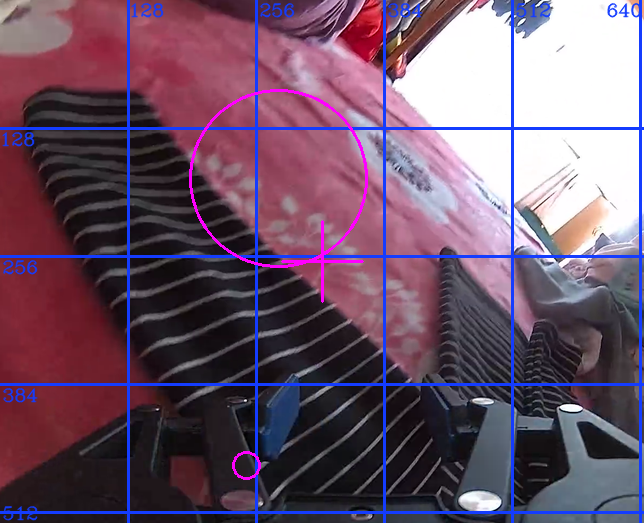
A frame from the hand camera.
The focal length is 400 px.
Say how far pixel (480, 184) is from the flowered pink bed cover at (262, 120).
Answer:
The 3D distance between pixel (480, 184) and the flowered pink bed cover at (262, 120) comes to 68.4 centimetres.
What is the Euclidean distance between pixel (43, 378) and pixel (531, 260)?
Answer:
In the real scene, pixel (43, 378) and pixel (531, 260) are separated by 65.2 centimetres, point to point.
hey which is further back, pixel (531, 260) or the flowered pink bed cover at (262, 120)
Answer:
Of pixel (531, 260) and the flowered pink bed cover at (262, 120), the one farther from the camera is pixel (531, 260).
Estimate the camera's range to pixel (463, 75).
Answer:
Pixel (463, 75) appears at a camera distance of 306.1 centimetres.
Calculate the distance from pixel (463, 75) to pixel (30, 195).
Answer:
distance from pixel (463, 75) to pixel (30, 195) is roughly 357.2 centimetres
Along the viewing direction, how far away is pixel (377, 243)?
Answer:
The distance from the camera to pixel (377, 243) comes out to 33.6 centimetres.
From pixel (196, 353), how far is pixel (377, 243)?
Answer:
From pixel (196, 353) to pixel (377, 243) it is 21.0 centimetres.
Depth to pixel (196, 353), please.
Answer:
Pixel (196, 353) appears at a camera distance of 15.7 centimetres.
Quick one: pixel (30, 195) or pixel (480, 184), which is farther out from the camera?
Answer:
Of pixel (480, 184) and pixel (30, 195), the one sitting further away is pixel (480, 184).
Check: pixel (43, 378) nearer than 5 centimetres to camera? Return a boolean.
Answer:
false
